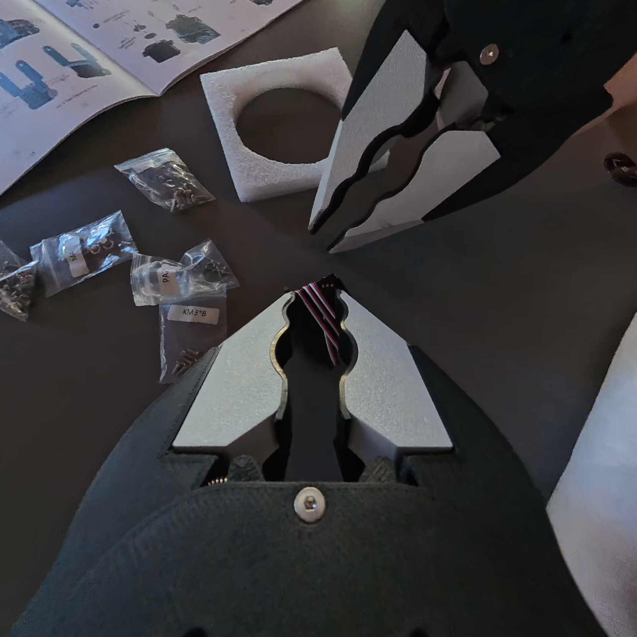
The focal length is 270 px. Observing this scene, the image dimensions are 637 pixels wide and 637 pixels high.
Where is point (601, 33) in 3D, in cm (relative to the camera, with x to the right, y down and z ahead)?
(9.5, -9.5, 8.9)

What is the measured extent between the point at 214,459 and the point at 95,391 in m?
0.14

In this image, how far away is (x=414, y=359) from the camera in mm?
89

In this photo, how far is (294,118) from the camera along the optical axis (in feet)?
0.72

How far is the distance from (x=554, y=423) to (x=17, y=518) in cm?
30.3

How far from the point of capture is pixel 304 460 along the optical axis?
15.1 cm

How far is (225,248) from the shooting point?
0.608 feet

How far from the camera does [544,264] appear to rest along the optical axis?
19.5 centimetres

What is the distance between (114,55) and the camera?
22.7 centimetres

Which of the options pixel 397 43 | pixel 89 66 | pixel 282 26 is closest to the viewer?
pixel 397 43

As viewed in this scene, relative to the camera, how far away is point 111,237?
0.596ft

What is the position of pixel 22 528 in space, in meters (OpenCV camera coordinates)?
(-0.150, 0.106, 0.135)

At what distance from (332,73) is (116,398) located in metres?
0.29

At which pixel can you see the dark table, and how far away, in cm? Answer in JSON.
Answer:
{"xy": [482, 310], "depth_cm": 18.3}

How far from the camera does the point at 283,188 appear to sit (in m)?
0.19

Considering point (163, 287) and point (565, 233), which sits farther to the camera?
point (565, 233)

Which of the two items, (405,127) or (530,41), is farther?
(405,127)

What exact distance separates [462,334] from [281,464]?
0.14 m
